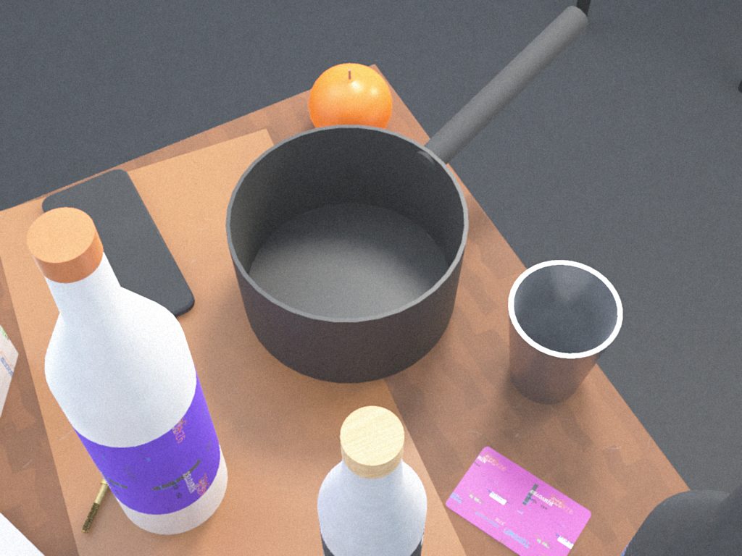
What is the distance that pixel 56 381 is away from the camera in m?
0.53

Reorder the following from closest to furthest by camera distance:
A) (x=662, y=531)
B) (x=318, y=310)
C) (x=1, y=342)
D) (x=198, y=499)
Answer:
1. (x=662, y=531)
2. (x=198, y=499)
3. (x=1, y=342)
4. (x=318, y=310)

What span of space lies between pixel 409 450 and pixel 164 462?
196 millimetres

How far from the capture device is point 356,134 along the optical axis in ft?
2.49

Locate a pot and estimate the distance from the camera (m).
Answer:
[364,233], 0.814 m

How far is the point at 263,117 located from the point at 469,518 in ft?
1.29

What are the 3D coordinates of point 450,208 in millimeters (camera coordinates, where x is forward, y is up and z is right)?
(751, 52, 59)

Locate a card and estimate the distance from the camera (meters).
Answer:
(517, 507), 0.696 meters

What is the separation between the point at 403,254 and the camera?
80.3 centimetres

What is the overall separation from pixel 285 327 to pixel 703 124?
5.248 ft

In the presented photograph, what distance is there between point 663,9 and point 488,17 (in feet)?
1.28

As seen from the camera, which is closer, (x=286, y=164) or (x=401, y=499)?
(x=401, y=499)

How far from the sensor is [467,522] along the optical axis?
2.268 feet

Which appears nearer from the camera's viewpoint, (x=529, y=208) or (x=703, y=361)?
(x=703, y=361)

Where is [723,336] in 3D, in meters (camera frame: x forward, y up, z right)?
(1.808, -0.104, 0.628)

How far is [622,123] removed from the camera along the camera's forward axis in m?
2.07

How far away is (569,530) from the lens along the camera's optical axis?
0.69 meters

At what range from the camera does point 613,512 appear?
695mm

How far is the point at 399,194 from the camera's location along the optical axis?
80.3cm
